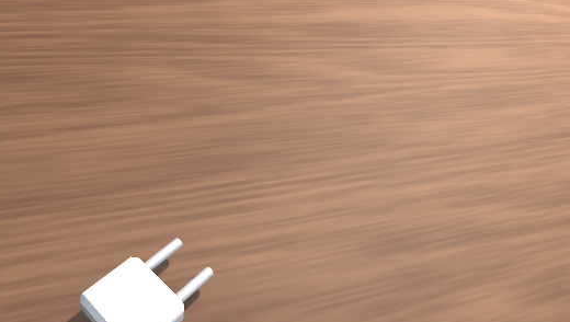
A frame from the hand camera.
The range from the camera to the point at 447,192 is 0.241 m.
The distance from the camera to the charger at 138,303 is 0.142 m.
In camera coordinates, the point at 24,157 has a depth of 0.190 m.
From the viewpoint of this photo, the point at 481,311 is 0.191 m away.
